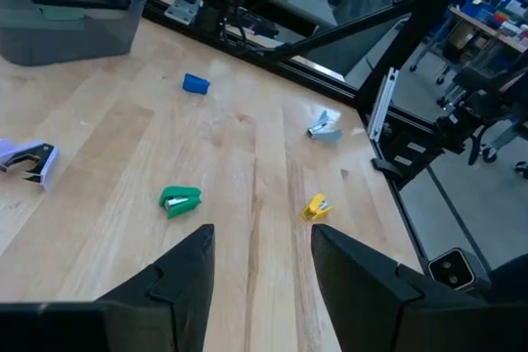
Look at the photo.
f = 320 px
<question>what move, relative to the hand itself, reaches the grey bin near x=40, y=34
[A] left 226 millimetres, up 88 millimetres, forward 287 millimetres
[B] right 226 millimetres, up 88 millimetres, forward 287 millimetres
[C] right 226 millimetres, down 88 millimetres, forward 287 millimetres
[D] left 226 millimetres, down 88 millimetres, forward 287 millimetres</question>
<answer>[A] left 226 millimetres, up 88 millimetres, forward 287 millimetres</answer>
<question>Tell me how much farther the gripper must advance to line up with the purple staple remover.
[A] 31 millimetres
[B] 171 millimetres
[C] 97 millimetres
[D] 55 millimetres</question>
<answer>[B] 171 millimetres</answer>
<question>Is the gripper currently to the right of the purple staple remover, so that it must move left?
[A] No
[B] Yes</question>
<answer>[B] Yes</answer>
